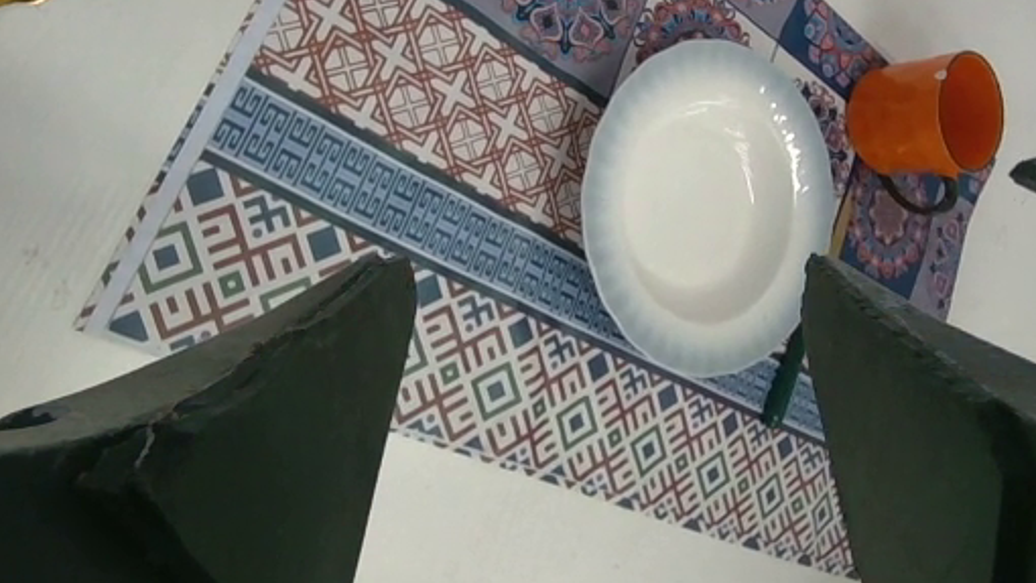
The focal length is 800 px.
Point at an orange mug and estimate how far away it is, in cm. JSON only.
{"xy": [919, 116], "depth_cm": 56.5}
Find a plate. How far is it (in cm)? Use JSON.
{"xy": [707, 177], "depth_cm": 52.9}
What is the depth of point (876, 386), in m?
0.107
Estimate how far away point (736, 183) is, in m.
0.544
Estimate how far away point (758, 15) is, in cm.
57.4
